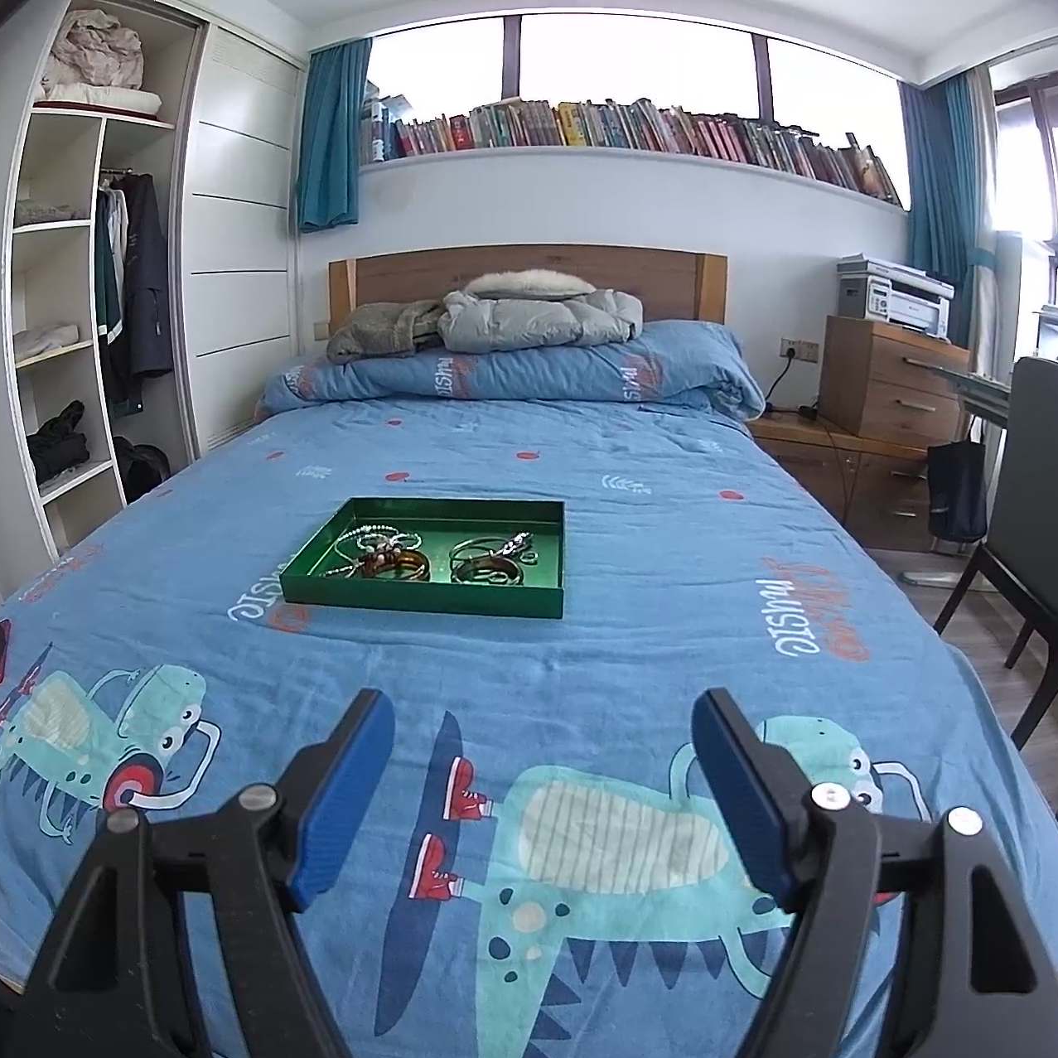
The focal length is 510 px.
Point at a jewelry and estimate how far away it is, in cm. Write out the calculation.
Position in the image: (470, 570)
Opposite edges: (451, 569), (522, 569)
Size in pixels = 522 - 451 = 71 px
Real size ~ 7.7 cm
Distance = focal length * real size / size in pixels = 510 * 7.7 / 71 = 55.3 cm
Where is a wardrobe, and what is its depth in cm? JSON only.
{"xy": [217, 241], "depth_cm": 125.3}
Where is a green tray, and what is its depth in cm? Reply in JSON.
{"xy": [442, 521], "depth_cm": 67.4}
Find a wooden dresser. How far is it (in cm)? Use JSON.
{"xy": [875, 394], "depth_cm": 142.6}
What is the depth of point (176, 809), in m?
0.27
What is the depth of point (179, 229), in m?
1.06
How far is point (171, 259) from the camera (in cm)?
110.0
